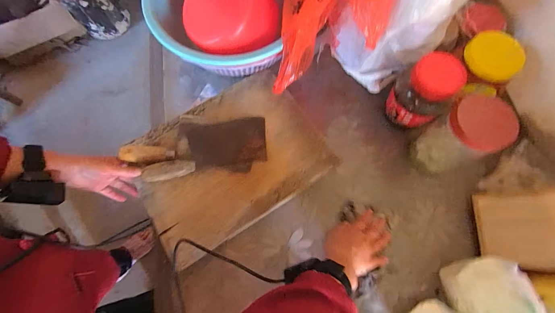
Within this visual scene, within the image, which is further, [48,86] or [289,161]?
[48,86]

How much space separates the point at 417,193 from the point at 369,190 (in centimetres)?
9.9

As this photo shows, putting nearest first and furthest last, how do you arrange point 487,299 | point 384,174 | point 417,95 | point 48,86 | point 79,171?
point 487,299 → point 79,171 → point 417,95 → point 384,174 → point 48,86

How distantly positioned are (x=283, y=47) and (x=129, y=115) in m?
1.277

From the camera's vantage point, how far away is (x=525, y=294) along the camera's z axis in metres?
0.359

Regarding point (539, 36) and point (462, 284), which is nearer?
point (462, 284)

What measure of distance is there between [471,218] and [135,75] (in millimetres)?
1693

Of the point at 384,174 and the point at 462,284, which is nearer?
the point at 462,284

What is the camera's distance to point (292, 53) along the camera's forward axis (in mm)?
514

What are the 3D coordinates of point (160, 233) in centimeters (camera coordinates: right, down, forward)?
(-22.2, 14.6, 49.9)

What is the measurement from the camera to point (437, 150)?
0.549 metres

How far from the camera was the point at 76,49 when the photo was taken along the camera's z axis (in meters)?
1.566

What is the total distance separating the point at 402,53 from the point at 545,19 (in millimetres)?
355

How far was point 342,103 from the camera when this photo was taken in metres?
0.621

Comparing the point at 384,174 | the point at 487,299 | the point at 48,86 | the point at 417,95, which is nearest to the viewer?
the point at 487,299

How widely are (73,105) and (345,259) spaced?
67.33 inches

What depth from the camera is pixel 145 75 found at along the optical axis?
1.542 meters

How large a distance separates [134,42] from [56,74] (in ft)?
1.553

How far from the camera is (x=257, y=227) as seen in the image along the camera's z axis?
1.752ft

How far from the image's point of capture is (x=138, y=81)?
1.532m

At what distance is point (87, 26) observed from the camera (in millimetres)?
1507

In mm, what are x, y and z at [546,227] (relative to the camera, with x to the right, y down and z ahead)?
(457, 120, 447)

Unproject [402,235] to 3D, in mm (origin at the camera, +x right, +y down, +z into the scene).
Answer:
(250, 157, 526)
